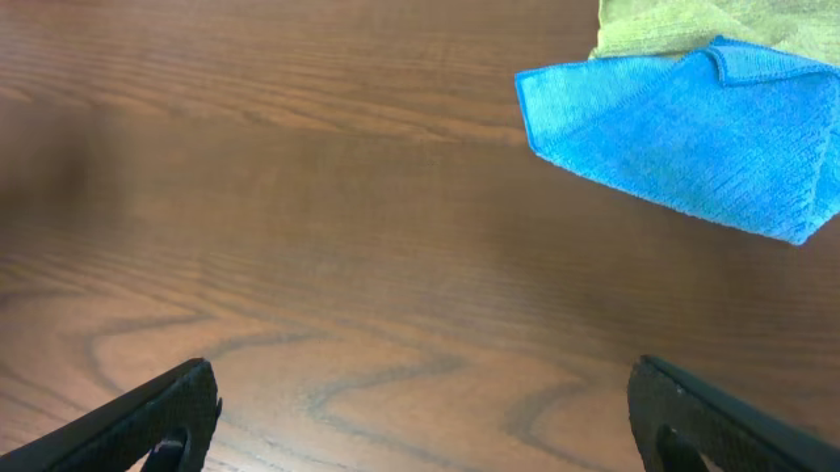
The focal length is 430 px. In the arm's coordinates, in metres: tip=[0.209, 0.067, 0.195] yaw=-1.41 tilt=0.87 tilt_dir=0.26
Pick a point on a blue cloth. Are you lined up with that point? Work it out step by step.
Blue cloth: at (704, 131)
Where the gripper would land if lowered straight down: (452, 417)
Gap right in the picture ≈ 0.196 m
Gap up in the picture ≈ 0.199 m
Picture right, in the arm's axes = (cos(yaw), sin(yaw)) = (cos(-1.41), sin(-1.41)) = (0.160, -0.987)
Picture up, in the arm's axes = (-sin(yaw), cos(yaw)) = (0.987, 0.160)
Move = gap right × picture right + gap up × picture up = 0.196 × (0.160, -0.987) + 0.199 × (0.987, 0.160) = (0.228, -0.162) m
Goal = tip + move = (0.209, 0.067) + (0.228, -0.162) = (0.437, -0.095) m
Length of the move = √(0.228² + (-0.162)²) = 0.280 m
Lined up (within 0.02 m)? 0.280 ≥ 0.02, so no
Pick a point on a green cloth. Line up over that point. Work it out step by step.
Green cloth: at (649, 26)
Where the gripper would land if lowered straight down: (452, 417)
Gap right in the picture ≈ 0.169 m
Gap up in the picture ≈ 0.291 m
Picture right, in the arm's axes = (cos(yaw), sin(yaw)) = (cos(-1.41), sin(-1.41)) = (0.160, -0.987)
Picture up, in the arm's axes = (-sin(yaw), cos(yaw)) = (0.987, 0.160)
Move = gap right × picture right + gap up × picture up = 0.169 × (0.160, -0.987) + 0.291 × (0.987, 0.160) = (0.314, -0.120) m
Goal = tip + move = (0.209, 0.067) + (0.314, -0.120) = (0.523, -0.053) m
Length of the move = √(0.314² + (-0.120)²) = 0.336 m
Lined up before moving (within 0.02 m)? 0.336 ≥ 0.02, so no
